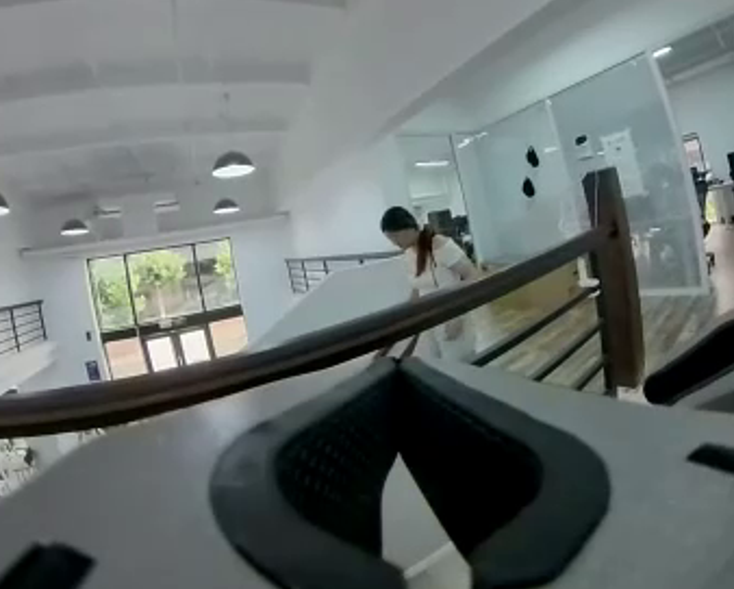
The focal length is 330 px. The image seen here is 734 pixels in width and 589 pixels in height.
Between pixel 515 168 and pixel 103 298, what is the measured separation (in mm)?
8387

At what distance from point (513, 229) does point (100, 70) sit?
5.98m

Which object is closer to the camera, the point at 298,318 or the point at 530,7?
the point at 530,7

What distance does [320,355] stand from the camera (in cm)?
71.8

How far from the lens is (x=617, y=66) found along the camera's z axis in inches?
89.69

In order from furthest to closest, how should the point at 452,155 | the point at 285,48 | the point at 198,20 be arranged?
the point at 452,155 → the point at 285,48 → the point at 198,20

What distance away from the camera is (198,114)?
175.21 inches

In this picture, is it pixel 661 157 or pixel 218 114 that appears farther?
pixel 218 114

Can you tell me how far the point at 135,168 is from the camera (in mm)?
5446

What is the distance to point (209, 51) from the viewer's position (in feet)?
10.29

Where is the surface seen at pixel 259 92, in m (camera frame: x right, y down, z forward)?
(-1.693, -2.934, 4.183)

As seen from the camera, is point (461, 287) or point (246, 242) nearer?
point (461, 287)

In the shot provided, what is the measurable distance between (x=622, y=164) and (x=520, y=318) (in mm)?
2089

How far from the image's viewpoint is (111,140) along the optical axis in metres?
4.17

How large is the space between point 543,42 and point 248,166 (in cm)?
351.5

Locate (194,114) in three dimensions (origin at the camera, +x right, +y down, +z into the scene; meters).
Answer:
(-2.869, -2.730, 4.428)

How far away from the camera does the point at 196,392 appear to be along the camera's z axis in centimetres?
61.4

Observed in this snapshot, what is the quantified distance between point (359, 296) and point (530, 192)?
2925mm

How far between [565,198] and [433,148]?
191.9 centimetres

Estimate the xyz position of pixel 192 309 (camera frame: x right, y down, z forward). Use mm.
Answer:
(-3678, 453, 6745)

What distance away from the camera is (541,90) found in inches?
119.25

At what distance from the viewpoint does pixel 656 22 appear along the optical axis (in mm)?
1575

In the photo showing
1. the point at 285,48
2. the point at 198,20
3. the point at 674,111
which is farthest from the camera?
the point at 285,48
